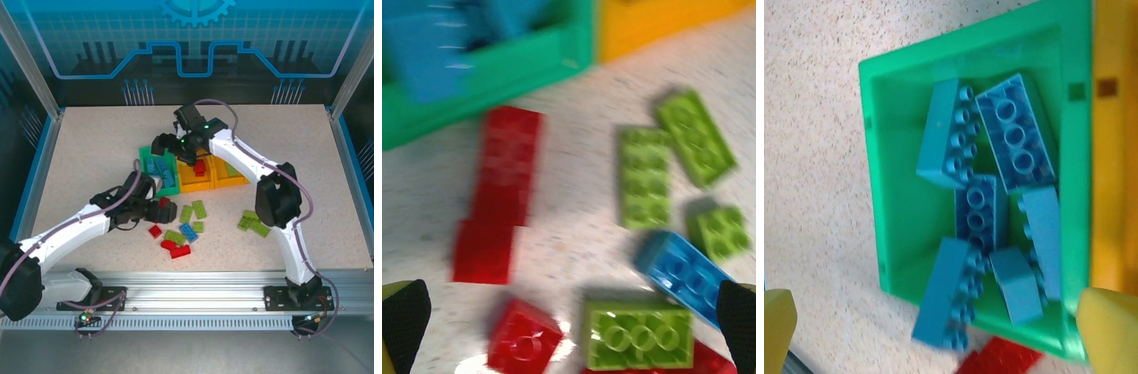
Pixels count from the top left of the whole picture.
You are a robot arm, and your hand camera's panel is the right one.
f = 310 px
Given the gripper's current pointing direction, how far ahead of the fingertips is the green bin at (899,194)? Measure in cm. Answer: about 10.0cm
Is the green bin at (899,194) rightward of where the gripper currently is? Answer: no
